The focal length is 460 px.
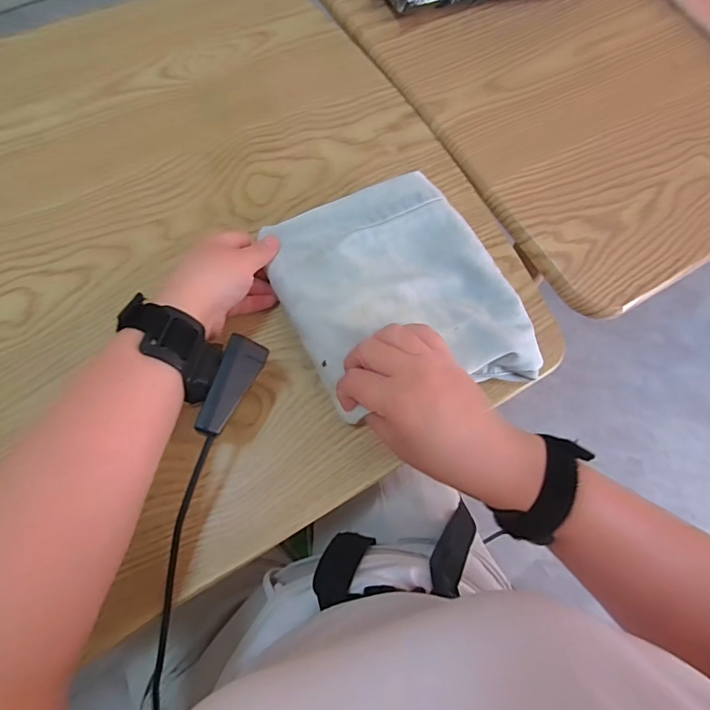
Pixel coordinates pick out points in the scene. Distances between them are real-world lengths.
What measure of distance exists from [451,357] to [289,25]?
1.473 feet

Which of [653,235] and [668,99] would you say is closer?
[653,235]

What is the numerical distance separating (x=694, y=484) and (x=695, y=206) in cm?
96.6

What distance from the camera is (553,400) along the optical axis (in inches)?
46.21

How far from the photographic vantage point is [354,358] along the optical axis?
32.3 cm

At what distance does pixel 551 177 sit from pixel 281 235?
287 mm

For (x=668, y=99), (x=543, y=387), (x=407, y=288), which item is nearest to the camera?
(x=407, y=288)

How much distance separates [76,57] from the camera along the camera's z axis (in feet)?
1.473

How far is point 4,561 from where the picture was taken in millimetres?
192

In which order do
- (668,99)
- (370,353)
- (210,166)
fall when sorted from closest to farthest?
1. (370,353)
2. (210,166)
3. (668,99)

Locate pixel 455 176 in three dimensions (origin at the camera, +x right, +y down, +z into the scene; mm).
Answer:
(102, -183, 458)

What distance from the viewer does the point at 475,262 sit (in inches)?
14.90

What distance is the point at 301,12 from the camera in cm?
51.0

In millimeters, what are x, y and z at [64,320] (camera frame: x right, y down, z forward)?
(-247, -30, 369)

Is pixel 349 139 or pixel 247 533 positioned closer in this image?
pixel 247 533

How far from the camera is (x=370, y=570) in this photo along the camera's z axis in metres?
0.434

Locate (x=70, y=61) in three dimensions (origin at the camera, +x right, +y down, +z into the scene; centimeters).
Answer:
(-31.1, -32.1, 44.6)

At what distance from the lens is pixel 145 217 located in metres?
0.399

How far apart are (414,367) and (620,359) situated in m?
1.165

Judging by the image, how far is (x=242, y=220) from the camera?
416mm

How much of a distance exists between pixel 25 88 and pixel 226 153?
9.29 inches

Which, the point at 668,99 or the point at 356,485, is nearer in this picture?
the point at 356,485

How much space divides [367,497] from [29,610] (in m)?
0.395
